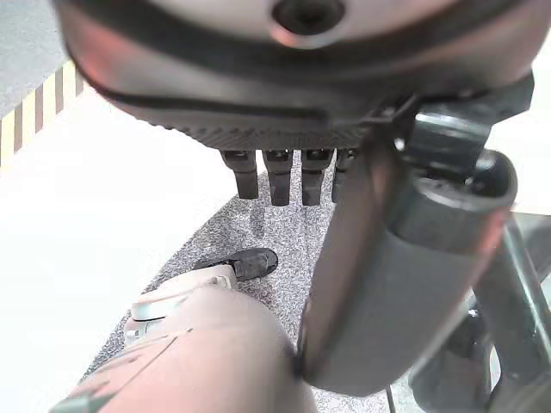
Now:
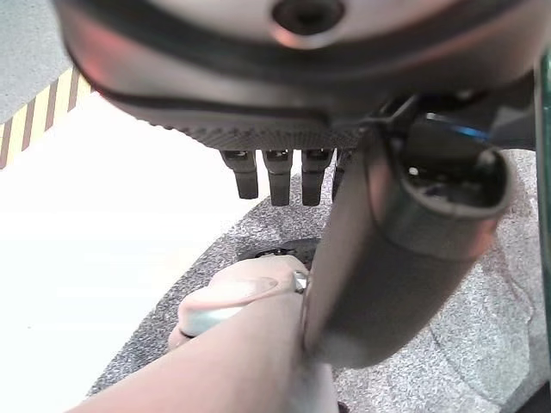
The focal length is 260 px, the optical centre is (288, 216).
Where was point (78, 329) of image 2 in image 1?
[49, 349]
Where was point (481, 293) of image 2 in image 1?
hidden
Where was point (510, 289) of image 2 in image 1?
hidden
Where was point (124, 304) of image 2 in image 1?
[90, 323]
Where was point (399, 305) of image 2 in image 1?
on the gripper
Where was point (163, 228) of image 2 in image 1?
[120, 252]
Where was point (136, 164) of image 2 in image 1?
[88, 196]
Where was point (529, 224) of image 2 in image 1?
hidden
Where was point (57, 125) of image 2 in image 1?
[6, 163]
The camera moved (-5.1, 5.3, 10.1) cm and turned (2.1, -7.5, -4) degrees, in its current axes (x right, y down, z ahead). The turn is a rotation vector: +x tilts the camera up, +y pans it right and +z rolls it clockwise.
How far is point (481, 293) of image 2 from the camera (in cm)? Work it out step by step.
Match in image 1: hidden, so can't triangulate
Estimated depth ≈ 52.8 cm
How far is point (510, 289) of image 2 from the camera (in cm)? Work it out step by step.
Match in image 1: hidden, so can't triangulate
Estimated depth ≈ 53.5 cm
